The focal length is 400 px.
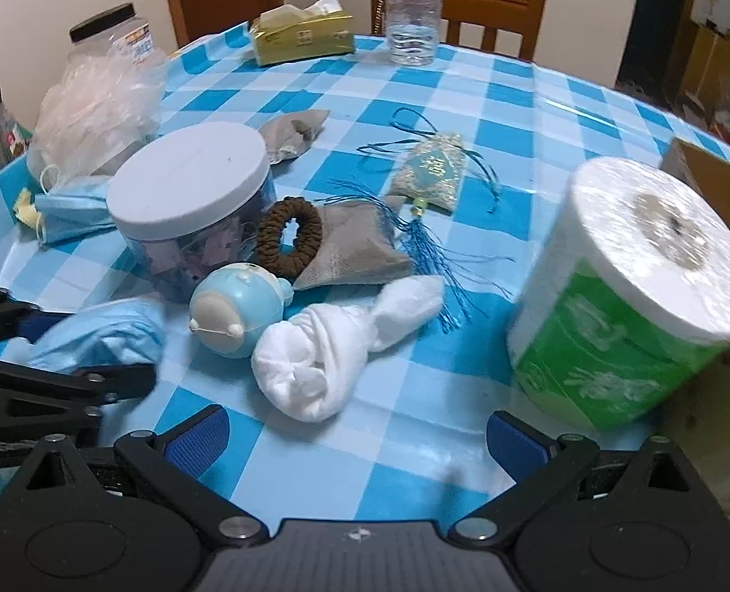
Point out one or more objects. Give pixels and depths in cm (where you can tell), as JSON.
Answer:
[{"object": "rolled white sock", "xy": [320, 359], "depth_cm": 17.1}, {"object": "toilet roll", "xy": [632, 300], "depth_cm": 11.0}, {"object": "brown scrunchie", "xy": [290, 243]}]

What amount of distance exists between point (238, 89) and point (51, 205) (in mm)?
264

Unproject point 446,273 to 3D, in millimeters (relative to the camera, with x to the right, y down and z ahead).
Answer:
(49, -14, 237)

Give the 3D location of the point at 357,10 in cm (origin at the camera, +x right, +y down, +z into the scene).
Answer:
(-3.6, -147.8, 168.4)

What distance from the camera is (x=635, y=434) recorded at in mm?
168

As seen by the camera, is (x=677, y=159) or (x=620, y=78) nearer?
(x=677, y=159)

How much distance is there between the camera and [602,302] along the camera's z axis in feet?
0.402

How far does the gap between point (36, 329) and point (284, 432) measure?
15.6cm

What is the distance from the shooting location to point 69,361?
0.526 feet

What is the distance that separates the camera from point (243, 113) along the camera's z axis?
0.374 m

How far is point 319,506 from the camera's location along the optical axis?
157 mm

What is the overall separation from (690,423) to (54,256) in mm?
439

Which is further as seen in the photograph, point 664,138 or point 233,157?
point 664,138

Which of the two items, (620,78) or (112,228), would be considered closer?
(112,228)

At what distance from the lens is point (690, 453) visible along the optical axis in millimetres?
127

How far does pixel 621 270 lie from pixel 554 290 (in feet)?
0.125

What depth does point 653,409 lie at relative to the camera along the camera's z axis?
0.173m

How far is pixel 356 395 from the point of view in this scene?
7.49 inches
